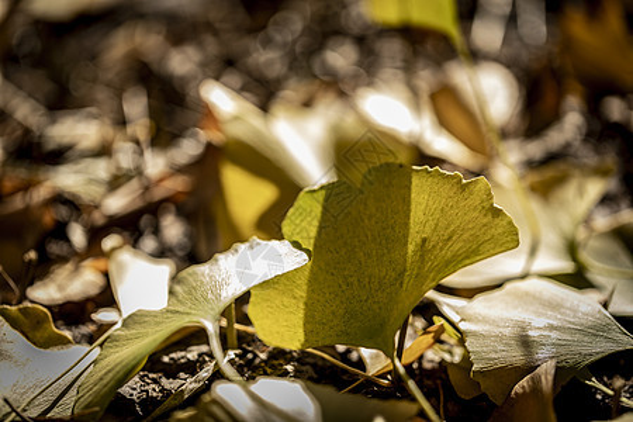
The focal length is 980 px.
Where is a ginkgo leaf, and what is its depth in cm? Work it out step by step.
Pixel: (376, 253)
Endpoints: (255, 327), (488, 189)
Size in pixels = sqrt((488 - 255)**2 + (327 - 189)**2) = 271 px
Real size ~ 5.7 cm
Depth = focal length * real size / size in pixels = 980 * 5.7 / 271 = 20.6 cm
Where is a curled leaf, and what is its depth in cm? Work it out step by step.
Pixel: (184, 311)
Endpoints: (75, 404), (283, 241)
Size in pixels = sqrt((283 - 75)**2 + (404 - 241)**2) = 264 px
Real size ~ 5.5 cm
Depth = focal length * real size / size in pixels = 980 * 5.5 / 264 = 20.4 cm
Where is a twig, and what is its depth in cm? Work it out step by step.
Pixel: (349, 367)
Endpoints: (305, 349), (390, 386)
Size in pixels = sqrt((390 - 305)**2 + (386 - 349)**2) = 93 px
Real size ~ 2.0 cm
Depth = focal length * real size / size in pixels = 980 * 2.0 / 93 = 21.1 cm
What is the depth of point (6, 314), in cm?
21.9
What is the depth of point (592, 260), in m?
0.262
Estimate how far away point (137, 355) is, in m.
0.196
